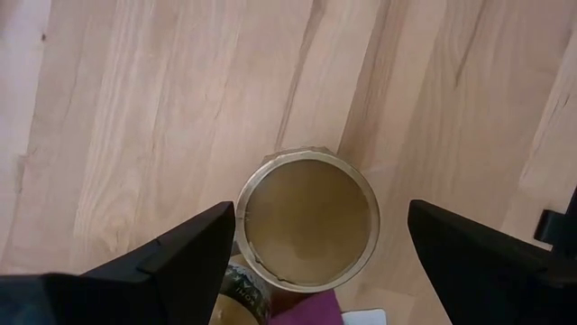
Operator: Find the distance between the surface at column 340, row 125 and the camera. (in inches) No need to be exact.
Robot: 9 inches
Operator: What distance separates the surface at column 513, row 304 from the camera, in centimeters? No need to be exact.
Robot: 6 centimeters
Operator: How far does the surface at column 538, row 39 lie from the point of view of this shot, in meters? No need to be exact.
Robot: 0.21 meters
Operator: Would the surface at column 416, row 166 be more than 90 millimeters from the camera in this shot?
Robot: Yes
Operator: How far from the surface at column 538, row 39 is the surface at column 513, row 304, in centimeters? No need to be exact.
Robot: 23 centimeters
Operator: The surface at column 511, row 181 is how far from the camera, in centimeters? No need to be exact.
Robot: 22 centimeters
